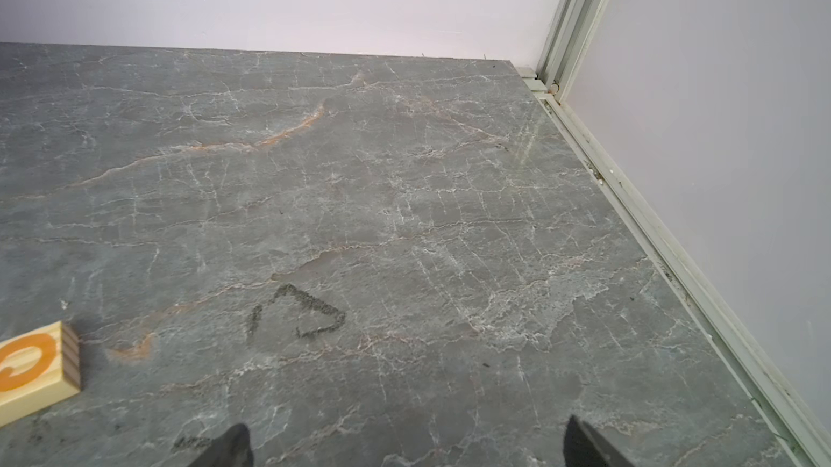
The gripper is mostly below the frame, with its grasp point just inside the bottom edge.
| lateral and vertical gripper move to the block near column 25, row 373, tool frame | left by 15.8 centimeters / down by 2.4 centimeters |
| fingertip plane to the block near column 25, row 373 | 4.7 centimeters |
